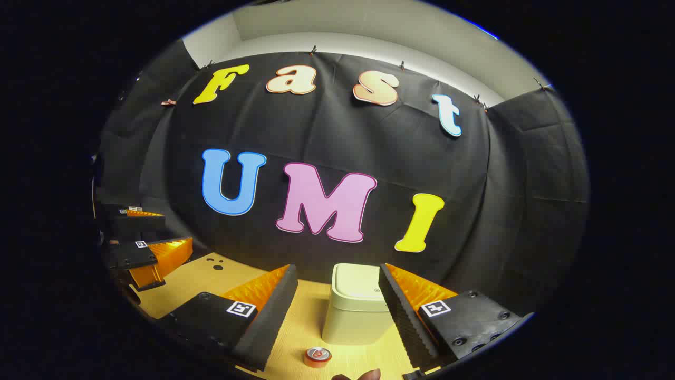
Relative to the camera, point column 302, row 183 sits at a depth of 59.5 centimetres.
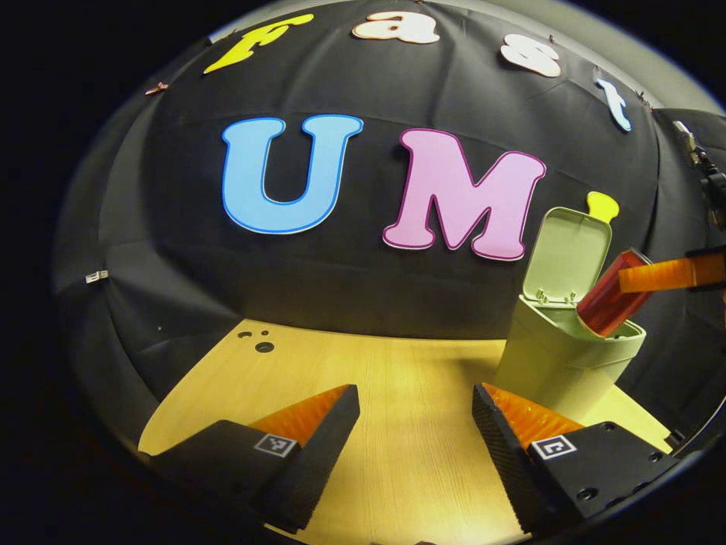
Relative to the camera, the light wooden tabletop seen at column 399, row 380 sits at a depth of 50.4 centimetres.
